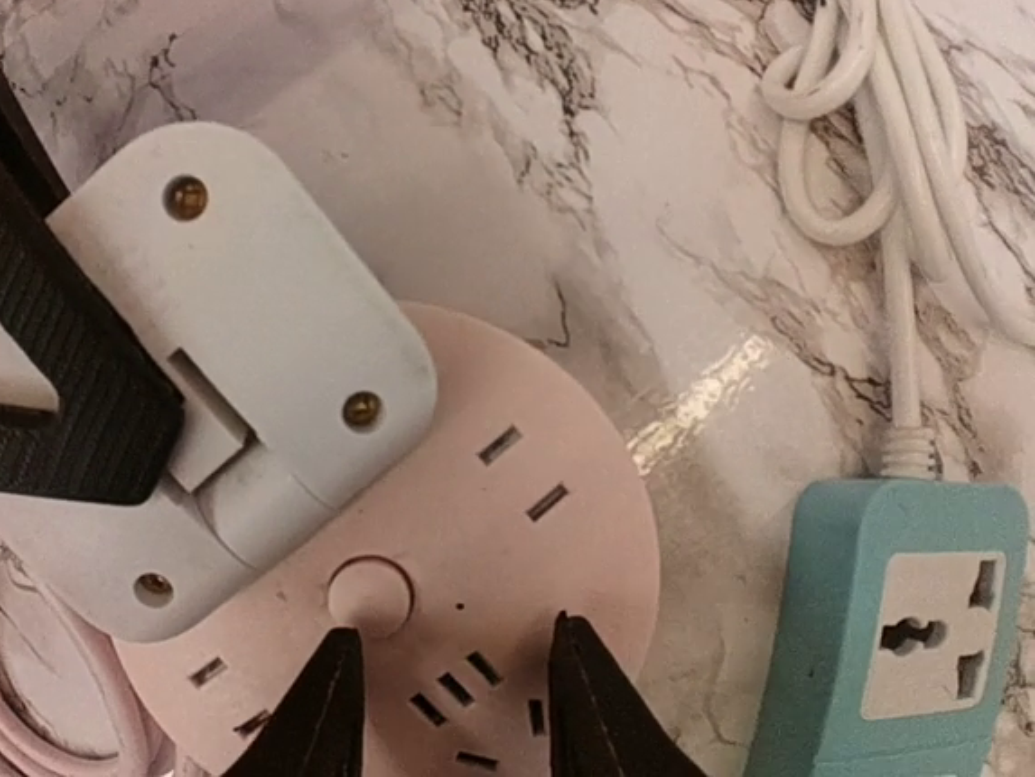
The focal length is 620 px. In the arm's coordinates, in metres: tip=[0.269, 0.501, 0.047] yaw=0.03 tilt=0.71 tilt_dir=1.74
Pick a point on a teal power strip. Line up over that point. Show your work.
Teal power strip: at (876, 694)
Spot straight below the gripper: (450, 652)
Offset right in the picture: about 0.081 m
Offset up in the picture: about -0.018 m
Picture right, in the arm's axes = (cos(yaw), sin(yaw)) = (cos(0.03), sin(0.03)) = (1.000, 0.030)
Picture up, in the arm's axes = (-sin(yaw), cos(yaw)) = (-0.030, 1.000)
Move = offset right * picture right + offset up * picture up = 0.081 * (1.000, 0.030) + (-0.018) * (-0.030, 1.000) = (0.082, -0.016) m
Goal = tip + move = (0.269, 0.501) + (0.082, -0.016) = (0.351, 0.485) m
Distance to move = sqrt(0.082^2 + (-0.016)^2) = 0.084 m
Lined up to begin with (within 0.02 m)? 0.084 >= 0.02, so no
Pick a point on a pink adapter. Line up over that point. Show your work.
Pink adapter: at (515, 519)
Spot straight below the gripper: (450, 652)
Offset right in the picture: about 0.012 m
Offset up in the picture: about 0.023 m
Picture right, in the arm's axes = (cos(yaw), sin(yaw)) = (cos(0.03), sin(0.03)) = (1.000, 0.030)
Picture up, in the arm's axes = (-sin(yaw), cos(yaw)) = (-0.030, 1.000)
Move = offset right * picture right + offset up * picture up = 0.012 * (1.000, 0.030) + 0.023 * (-0.030, 1.000) = (0.011, 0.023) m
Goal = tip + move = (0.269, 0.501) + (0.011, 0.023) = (0.280, 0.524) m
Distance to move = sqrt(0.011^2 + 0.023^2) = 0.025 m
Lined up to begin with (within 0.02 m)? 0.025 >= 0.02, so no
